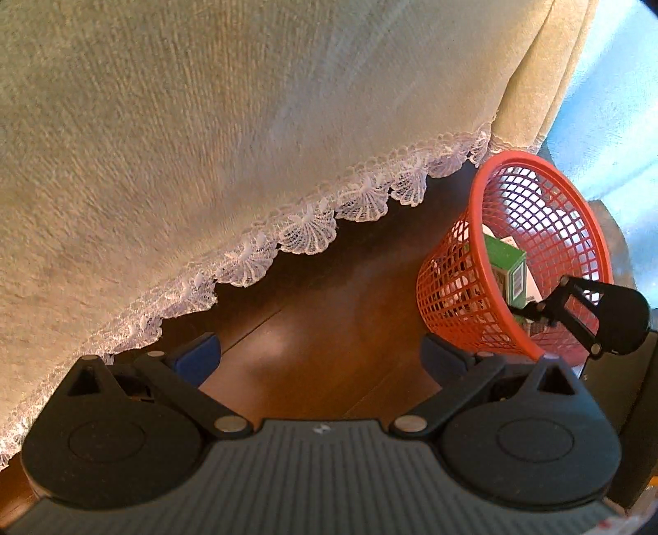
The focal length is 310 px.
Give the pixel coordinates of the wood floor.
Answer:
(313,329)

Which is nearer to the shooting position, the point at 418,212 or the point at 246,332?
the point at 246,332

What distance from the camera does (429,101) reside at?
0.586 ft

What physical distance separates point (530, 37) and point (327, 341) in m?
0.362

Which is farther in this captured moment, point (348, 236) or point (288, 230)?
point (348, 236)

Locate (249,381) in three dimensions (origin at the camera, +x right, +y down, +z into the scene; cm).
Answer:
(-7.6, 12.7, 30.5)

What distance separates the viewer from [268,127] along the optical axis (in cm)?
13.1

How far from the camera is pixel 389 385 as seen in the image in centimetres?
32.7

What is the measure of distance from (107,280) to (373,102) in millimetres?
178

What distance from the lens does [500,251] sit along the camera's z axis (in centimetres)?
24.4

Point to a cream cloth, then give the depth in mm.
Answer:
[247, 124], 121 mm

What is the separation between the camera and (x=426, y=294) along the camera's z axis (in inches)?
12.61

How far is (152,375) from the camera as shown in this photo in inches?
3.00

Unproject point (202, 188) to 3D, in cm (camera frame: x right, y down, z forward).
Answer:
(-5.7, -3.5, 13.8)

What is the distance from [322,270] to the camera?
34.7 cm

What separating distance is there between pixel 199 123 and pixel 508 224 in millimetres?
346

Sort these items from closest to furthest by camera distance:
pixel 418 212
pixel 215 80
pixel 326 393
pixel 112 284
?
pixel 215 80
pixel 112 284
pixel 326 393
pixel 418 212

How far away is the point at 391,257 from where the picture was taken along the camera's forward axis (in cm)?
36.6

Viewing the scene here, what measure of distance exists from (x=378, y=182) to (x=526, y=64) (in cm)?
18.6
